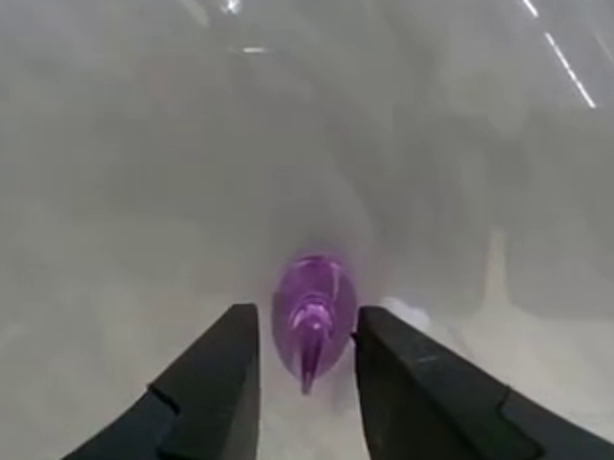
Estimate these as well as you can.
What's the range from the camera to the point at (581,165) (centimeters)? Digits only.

11.3

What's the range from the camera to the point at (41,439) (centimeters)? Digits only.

13.2

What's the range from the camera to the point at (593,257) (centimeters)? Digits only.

11.7

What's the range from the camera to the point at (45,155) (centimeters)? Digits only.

11.5

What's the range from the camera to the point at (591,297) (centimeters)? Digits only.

11.9

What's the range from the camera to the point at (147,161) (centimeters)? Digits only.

11.4

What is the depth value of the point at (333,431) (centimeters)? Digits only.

12.9

